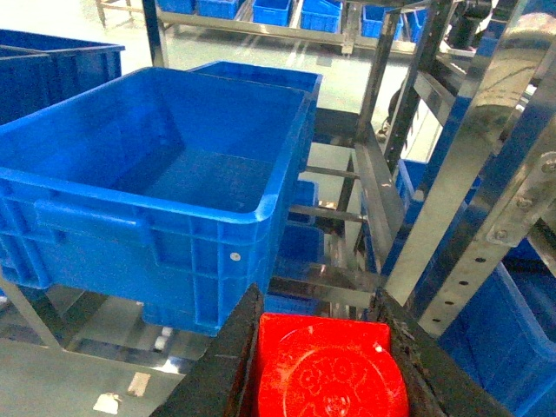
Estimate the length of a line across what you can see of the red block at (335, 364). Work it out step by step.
Physical size ≈ 3.1 cm
Edge pixels: (255, 364), (397, 364)
Size in pixels = 397 - 255 = 142 px
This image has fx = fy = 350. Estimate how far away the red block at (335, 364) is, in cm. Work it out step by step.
Depth = focal length × physical size / size in pixels = 350 × 3.1 / 142 = 7.6 cm
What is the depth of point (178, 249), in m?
0.32
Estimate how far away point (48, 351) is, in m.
0.80
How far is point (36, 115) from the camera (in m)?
0.42
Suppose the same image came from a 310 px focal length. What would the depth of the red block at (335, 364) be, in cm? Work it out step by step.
Depth = focal length × physical size / size in pixels = 310 × 3.1 / 142 = 6.8 cm
